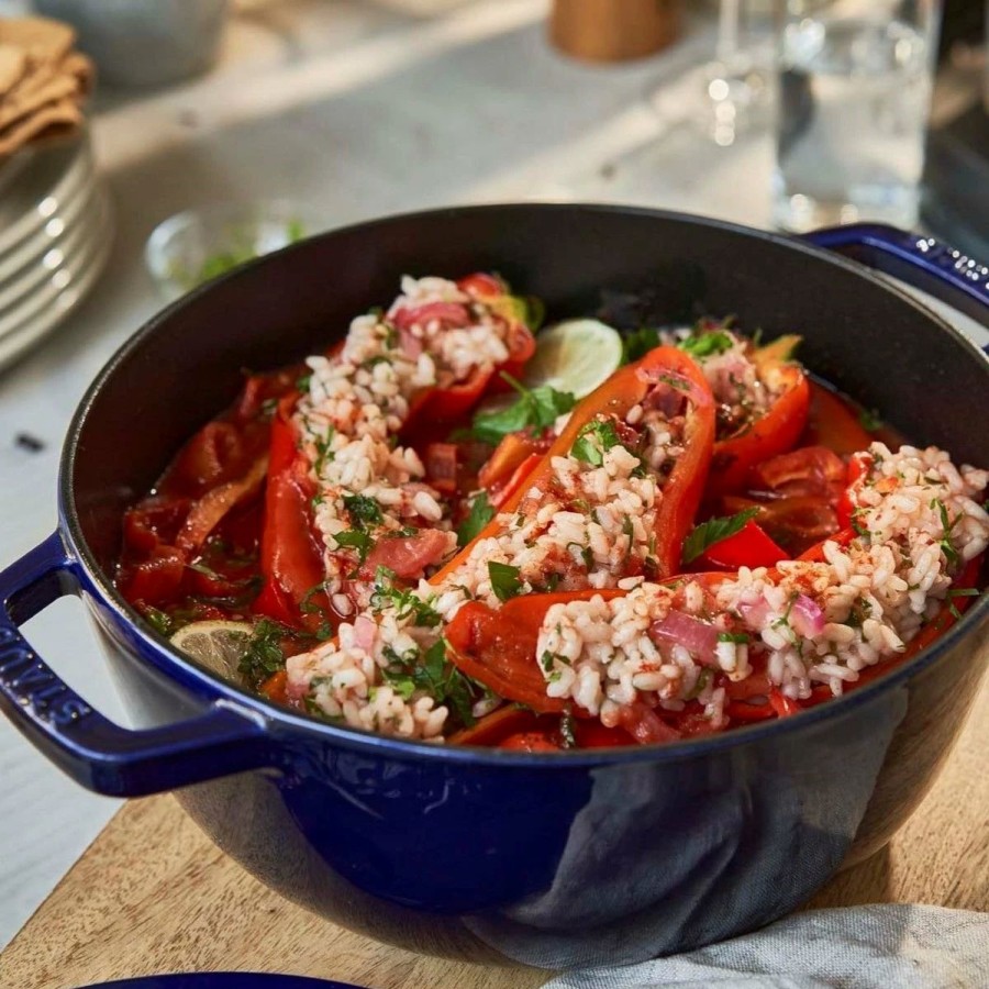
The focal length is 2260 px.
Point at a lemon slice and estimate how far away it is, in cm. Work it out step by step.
Pixel: (575, 356)
Endpoints: (525, 374), (621, 341)
Apparent size = √((621 - 525)² + (374 - 341)²) = 102 px
Actual size ≈ 3.2 cm
Distance = focal length · actual size / apparent size = 2260 · 3.2 / 102 = 70.9 cm
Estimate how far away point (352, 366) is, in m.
0.680
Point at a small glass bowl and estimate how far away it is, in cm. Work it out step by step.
Pixel: (219, 241)
Endpoints: (148, 265), (307, 210)
Apparent size = √((307 - 148)² + (265 - 210)²) = 168 px
Actual size ≈ 6.9 cm
Distance = focal length · actual size / apparent size = 2260 · 6.9 / 168 = 92.8 cm
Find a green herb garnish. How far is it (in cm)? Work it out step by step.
Pixel: (522, 412)
Endpoints: (471, 431), (571, 395)
Apparent size = √((571 - 471)² + (431 - 395)²) = 106 px
Actual size ≈ 3.2 cm
Distance = focal length · actual size / apparent size = 2260 · 3.2 / 106 = 68.2 cm
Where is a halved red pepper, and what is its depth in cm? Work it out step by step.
Pixel: (620, 407)
Endpoints: (433, 580), (710, 389)
Apparent size = √((710 - 433)² + (580 - 389)²) = 336 px
Actual size ≈ 9.7 cm
Distance = focal length · actual size / apparent size = 2260 · 9.7 / 336 = 65.2 cm
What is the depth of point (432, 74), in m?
1.091
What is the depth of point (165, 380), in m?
0.678
